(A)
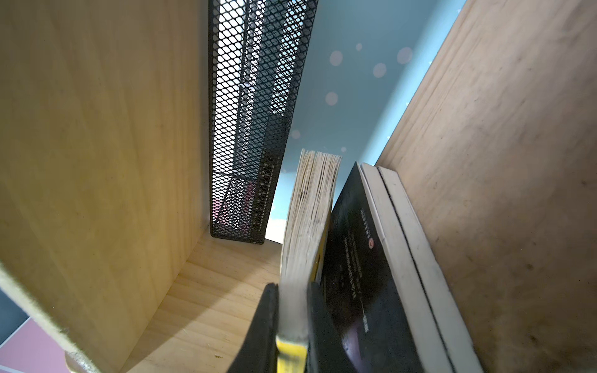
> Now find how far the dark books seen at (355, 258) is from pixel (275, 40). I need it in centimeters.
18.1 cm.
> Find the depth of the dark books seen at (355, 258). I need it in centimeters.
15.4 cm.
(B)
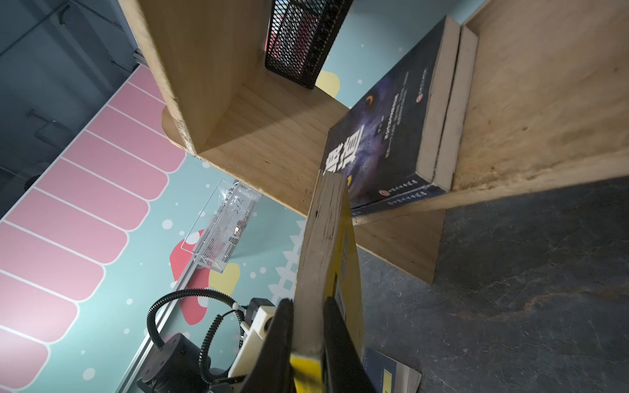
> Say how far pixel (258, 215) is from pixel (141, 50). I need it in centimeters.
71.7 cm.
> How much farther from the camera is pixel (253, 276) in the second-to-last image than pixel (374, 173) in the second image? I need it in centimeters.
12.1 cm.
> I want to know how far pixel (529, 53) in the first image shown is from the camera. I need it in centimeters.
10.2 cm.
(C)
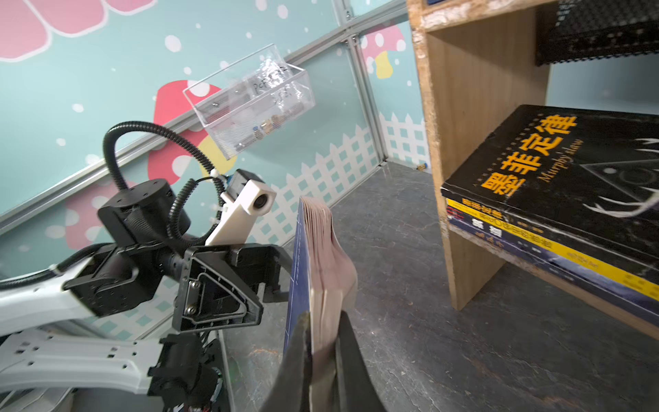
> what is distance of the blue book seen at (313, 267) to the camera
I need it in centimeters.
9.1 cm.
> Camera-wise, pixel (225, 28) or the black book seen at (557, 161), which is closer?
The black book seen at (557, 161).
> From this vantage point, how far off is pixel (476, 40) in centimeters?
20.9 cm.
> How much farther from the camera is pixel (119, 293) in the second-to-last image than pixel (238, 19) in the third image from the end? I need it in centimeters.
49.1 cm.
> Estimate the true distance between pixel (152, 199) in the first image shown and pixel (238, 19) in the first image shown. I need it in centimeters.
15.8 cm.
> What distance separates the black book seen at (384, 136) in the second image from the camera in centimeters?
19.4 cm.
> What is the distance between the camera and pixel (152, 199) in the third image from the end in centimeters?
17.5 cm.
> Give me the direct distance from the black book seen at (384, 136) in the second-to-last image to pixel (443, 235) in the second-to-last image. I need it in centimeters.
29.4 cm.
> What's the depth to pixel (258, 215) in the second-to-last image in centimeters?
83.3 cm.
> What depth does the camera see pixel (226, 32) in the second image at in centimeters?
21.2 cm.
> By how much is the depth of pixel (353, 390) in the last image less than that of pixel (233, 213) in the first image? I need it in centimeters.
24.3 cm.
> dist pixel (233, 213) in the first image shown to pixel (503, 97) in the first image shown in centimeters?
29.0 cm.
